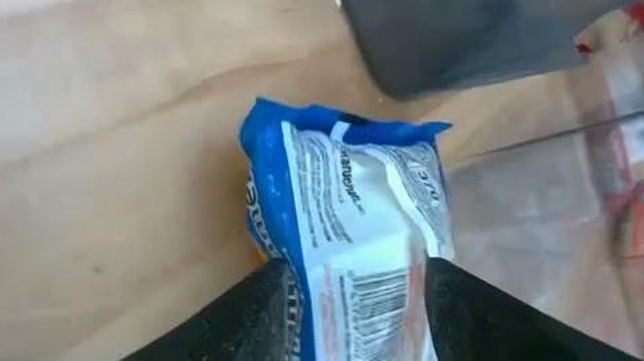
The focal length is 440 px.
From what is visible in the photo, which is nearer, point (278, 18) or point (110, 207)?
point (110, 207)

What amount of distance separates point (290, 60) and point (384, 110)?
57mm

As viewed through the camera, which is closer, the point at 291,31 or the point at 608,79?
the point at 291,31

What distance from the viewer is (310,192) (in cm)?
11.8

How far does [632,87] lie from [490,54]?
10.95 inches

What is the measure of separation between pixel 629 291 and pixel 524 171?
18.4 centimetres

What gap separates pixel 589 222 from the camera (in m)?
0.37

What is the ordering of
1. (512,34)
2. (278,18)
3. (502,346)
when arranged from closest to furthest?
(502,346), (512,34), (278,18)

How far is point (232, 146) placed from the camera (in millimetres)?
151

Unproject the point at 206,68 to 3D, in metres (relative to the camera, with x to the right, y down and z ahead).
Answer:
(-0.039, -0.038, 0.148)

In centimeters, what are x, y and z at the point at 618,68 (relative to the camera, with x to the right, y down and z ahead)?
(24.0, -9.1, 36.0)

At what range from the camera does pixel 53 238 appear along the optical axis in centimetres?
11.1

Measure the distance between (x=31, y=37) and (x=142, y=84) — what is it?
0.098 feet

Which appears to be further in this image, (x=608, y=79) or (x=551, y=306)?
(x=608, y=79)

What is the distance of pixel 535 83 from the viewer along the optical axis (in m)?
0.33

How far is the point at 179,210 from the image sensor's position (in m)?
0.14

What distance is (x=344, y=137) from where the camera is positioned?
0.459 ft

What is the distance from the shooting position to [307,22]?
18.3 cm

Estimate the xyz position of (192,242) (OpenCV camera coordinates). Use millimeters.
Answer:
(-41, 20, 136)

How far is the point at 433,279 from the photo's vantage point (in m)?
0.10

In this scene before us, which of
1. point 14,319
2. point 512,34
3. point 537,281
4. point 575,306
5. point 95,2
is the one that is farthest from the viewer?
point 575,306

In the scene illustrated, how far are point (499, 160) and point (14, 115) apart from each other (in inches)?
10.00

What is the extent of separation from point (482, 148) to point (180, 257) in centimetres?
19.6
